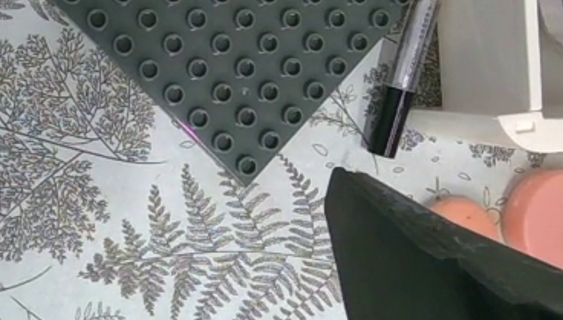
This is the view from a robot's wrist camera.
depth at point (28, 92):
281 millimeters
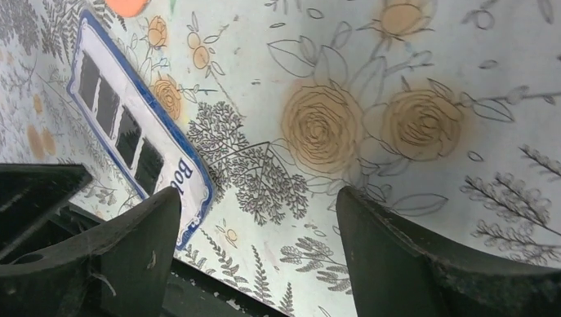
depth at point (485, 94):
113 millimeters
